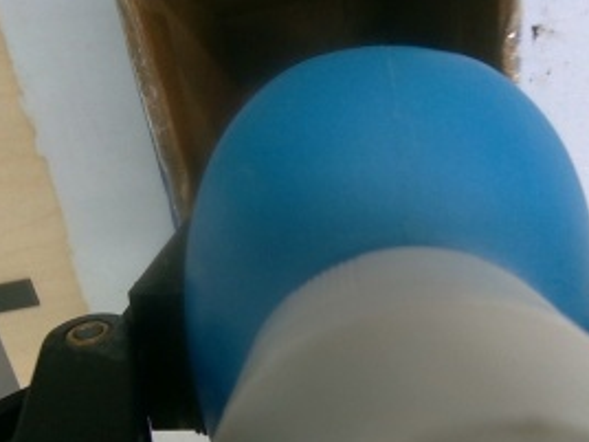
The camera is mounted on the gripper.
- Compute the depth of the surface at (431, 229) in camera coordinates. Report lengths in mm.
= 76
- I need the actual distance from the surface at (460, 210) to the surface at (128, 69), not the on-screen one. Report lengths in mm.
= 265
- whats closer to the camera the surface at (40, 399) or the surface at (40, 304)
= surface at (40, 399)
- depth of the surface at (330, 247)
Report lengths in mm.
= 77
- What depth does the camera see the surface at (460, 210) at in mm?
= 77
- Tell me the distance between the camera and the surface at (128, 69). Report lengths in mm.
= 292
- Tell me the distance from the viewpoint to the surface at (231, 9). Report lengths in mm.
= 245
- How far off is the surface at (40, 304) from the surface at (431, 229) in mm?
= 351
